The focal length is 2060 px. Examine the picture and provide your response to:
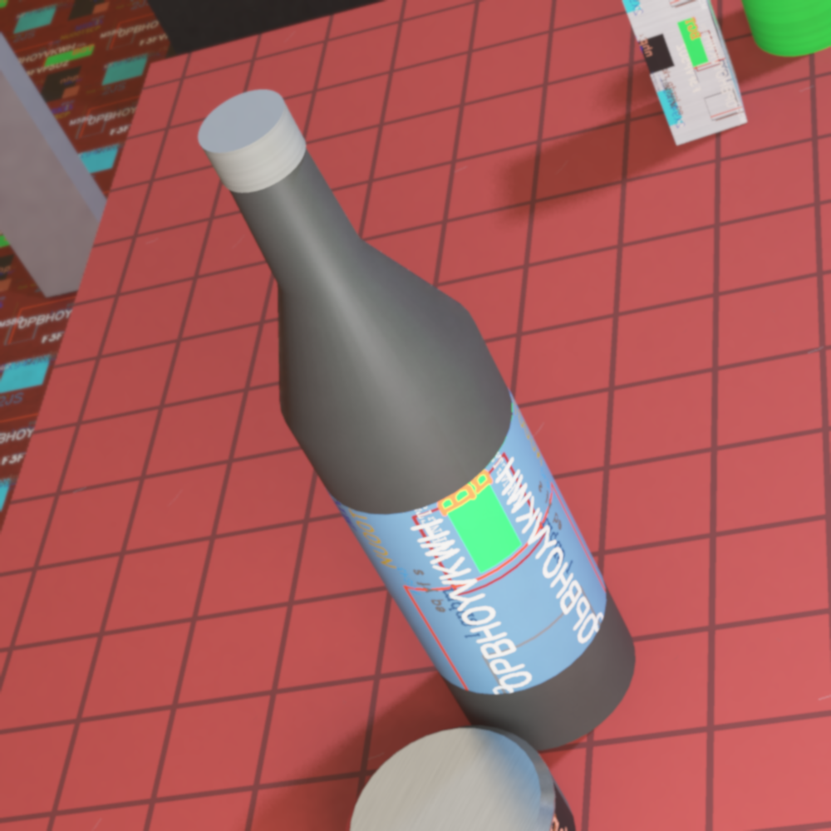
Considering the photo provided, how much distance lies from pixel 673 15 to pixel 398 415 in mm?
382

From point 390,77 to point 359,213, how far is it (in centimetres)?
11.9

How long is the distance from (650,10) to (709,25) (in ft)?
0.101

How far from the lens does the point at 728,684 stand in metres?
0.813

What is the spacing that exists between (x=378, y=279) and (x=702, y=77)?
38.9cm

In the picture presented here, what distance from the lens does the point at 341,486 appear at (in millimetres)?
728

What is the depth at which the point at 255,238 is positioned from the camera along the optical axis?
67.7 cm

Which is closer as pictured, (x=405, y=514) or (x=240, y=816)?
(x=405, y=514)

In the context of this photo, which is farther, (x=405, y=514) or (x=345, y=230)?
(x=405, y=514)

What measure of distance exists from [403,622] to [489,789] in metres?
0.137

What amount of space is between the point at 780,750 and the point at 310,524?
27.3cm

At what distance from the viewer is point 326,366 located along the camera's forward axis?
2.279 ft

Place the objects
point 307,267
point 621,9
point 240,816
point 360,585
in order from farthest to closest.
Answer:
point 621,9 → point 360,585 → point 240,816 → point 307,267

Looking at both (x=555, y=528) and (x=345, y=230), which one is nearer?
(x=345, y=230)

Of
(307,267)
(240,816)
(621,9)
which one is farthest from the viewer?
(621,9)

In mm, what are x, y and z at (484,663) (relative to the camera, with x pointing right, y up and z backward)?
(26, -95, -787)

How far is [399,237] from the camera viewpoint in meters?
1.090

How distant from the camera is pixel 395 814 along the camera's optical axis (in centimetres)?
78.5

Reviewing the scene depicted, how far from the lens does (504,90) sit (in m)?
1.146

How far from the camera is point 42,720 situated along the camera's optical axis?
94.3 cm

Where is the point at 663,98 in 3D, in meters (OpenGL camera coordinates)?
(0.124, 0.159, -1.034)

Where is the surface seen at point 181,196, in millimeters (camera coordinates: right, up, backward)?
(-136, 127, -1194)

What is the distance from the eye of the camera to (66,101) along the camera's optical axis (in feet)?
10.064
